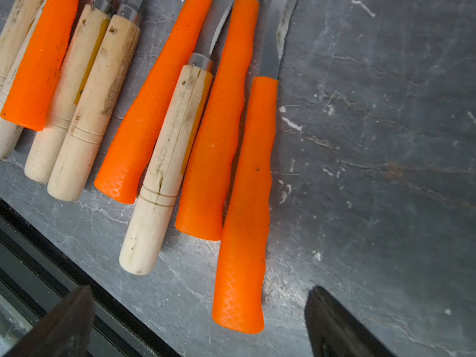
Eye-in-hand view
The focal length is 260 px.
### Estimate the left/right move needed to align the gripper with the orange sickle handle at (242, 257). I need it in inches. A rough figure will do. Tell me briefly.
Probably 1 in to the right.

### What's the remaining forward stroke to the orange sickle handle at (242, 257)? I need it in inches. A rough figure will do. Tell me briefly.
2 in or so.

